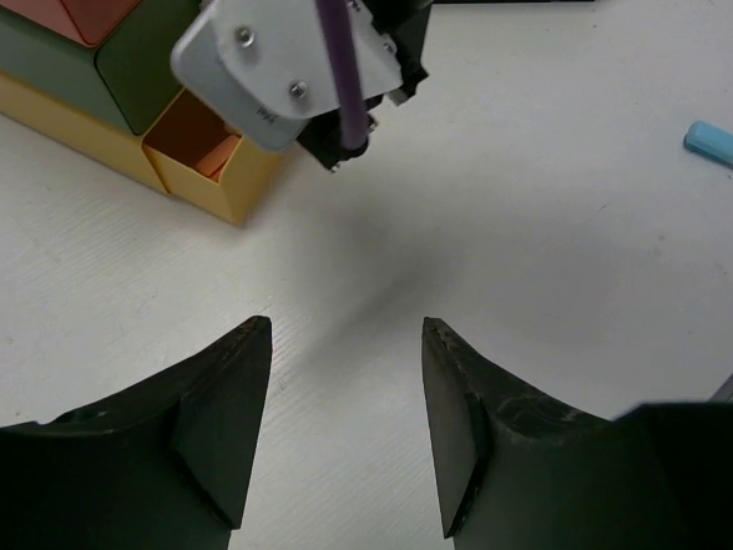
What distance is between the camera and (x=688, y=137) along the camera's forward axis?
437mm

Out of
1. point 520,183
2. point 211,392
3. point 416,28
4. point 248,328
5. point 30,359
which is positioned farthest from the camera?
point 520,183

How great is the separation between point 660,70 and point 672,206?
0.506 ft

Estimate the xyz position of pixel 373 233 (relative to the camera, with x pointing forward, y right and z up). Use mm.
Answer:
(386, 5, 32)

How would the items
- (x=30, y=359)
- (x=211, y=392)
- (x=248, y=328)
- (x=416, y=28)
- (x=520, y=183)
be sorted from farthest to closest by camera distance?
(x=520, y=183), (x=30, y=359), (x=416, y=28), (x=248, y=328), (x=211, y=392)

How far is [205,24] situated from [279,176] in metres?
0.271

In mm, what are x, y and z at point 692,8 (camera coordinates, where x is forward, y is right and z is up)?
(513, 345, 282)

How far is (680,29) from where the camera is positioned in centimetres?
50.1

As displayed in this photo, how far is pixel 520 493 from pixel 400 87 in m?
0.175

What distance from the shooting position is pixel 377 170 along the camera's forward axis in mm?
408

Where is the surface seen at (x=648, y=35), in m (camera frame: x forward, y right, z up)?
(0.493, 0.287, 0.243)

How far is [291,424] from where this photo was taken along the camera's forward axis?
32.9 cm

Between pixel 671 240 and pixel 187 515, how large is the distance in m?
0.439

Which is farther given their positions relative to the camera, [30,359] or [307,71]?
[30,359]

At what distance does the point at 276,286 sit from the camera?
1.193 feet

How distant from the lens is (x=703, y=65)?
0.484 m

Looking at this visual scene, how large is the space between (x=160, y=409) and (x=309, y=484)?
0.874ft

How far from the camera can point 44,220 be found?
367mm

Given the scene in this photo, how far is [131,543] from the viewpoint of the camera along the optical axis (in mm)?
67

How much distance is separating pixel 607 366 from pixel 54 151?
1.522 ft

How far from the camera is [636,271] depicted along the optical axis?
0.395m

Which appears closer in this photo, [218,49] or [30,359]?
[218,49]

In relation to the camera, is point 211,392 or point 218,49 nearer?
point 211,392
